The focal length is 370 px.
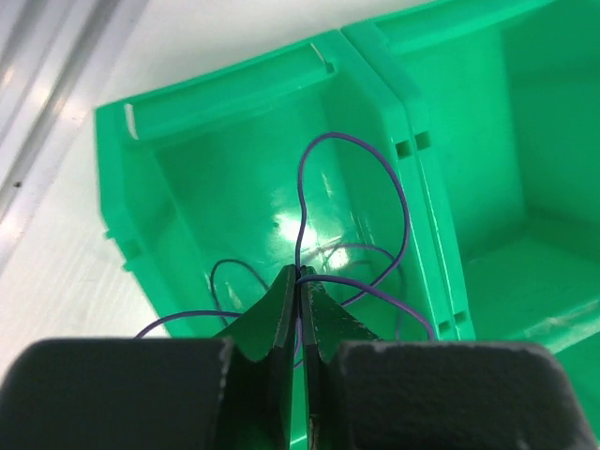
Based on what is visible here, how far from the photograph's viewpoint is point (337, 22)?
0.667 feet

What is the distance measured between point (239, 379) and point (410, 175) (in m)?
0.130

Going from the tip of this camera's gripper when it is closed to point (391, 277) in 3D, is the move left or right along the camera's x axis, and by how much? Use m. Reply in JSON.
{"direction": "right", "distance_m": 0.051}

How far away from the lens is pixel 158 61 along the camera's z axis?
0.628ft

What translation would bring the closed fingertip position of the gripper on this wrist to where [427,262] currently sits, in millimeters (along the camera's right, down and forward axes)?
(58, -3, 14)

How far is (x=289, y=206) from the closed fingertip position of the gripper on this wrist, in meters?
0.079

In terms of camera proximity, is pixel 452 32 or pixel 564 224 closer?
pixel 452 32

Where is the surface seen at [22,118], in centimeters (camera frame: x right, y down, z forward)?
(-14.4, -5.8, 18.7)

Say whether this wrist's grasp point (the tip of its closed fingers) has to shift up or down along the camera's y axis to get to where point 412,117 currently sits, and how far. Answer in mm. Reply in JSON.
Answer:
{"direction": "up", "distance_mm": 62}

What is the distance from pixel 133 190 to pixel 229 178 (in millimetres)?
70

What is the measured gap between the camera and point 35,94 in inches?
7.31

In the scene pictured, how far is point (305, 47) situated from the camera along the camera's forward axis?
170 millimetres

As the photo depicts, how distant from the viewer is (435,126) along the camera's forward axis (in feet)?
0.749

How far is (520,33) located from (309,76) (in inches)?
5.34

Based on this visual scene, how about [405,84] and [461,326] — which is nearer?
[405,84]

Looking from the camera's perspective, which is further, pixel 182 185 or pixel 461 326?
pixel 182 185

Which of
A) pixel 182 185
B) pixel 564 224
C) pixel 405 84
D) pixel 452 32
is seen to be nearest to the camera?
pixel 405 84

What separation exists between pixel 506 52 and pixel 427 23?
79mm

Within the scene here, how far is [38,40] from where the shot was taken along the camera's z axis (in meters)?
0.181

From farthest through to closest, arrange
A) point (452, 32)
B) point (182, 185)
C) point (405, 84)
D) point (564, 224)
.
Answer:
point (564, 224)
point (182, 185)
point (452, 32)
point (405, 84)

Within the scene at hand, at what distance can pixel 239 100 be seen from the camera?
0.163 metres

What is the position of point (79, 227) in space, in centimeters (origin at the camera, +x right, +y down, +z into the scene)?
(-12.5, -0.2, 20.5)

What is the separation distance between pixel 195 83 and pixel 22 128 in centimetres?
10.0

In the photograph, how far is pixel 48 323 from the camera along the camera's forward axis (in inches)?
8.46

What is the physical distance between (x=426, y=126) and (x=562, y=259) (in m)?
0.152

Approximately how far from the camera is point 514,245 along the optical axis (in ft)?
0.850

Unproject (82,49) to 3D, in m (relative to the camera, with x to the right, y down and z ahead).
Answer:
(-0.112, -0.093, 0.187)
